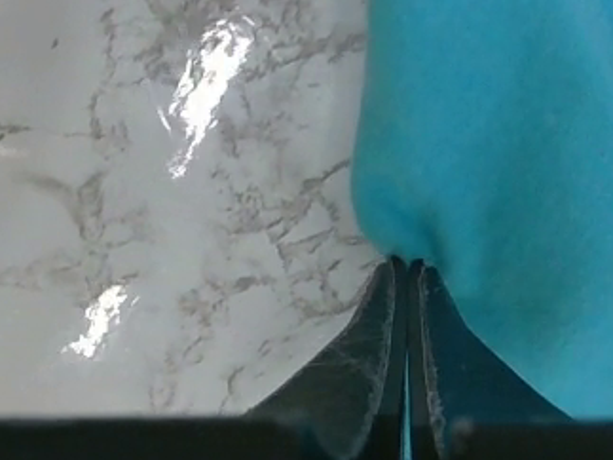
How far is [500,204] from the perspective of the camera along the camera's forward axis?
0.485ft

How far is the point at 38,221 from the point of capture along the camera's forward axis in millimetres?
164

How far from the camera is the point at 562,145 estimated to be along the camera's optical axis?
0.144m

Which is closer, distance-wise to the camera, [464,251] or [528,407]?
[528,407]

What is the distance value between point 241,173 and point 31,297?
0.172ft

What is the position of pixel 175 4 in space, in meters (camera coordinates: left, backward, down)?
(0.026, -0.152, -0.045)

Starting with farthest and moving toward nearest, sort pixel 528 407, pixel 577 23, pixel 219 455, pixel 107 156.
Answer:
pixel 107 156 → pixel 577 23 → pixel 528 407 → pixel 219 455

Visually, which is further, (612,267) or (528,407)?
(612,267)

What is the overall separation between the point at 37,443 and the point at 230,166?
4.84 inches

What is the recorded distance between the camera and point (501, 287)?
0.498 feet

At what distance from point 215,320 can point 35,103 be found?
2.28 inches

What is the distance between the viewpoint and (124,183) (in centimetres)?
16.1

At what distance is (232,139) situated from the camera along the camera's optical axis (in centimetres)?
15.6

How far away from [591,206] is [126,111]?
97mm

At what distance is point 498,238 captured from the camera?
0.149 meters

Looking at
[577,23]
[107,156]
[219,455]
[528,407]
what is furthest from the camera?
[107,156]

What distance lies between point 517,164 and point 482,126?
10mm

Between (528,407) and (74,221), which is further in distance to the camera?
(74,221)

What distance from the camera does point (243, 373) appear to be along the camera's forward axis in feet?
0.543

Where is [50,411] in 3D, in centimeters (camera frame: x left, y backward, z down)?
(5.4, -17.3, 3.9)

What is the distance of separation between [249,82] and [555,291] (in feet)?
0.250

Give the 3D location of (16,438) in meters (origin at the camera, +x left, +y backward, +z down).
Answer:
(0.013, -0.037, 0.009)

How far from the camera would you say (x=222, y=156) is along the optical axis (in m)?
0.157
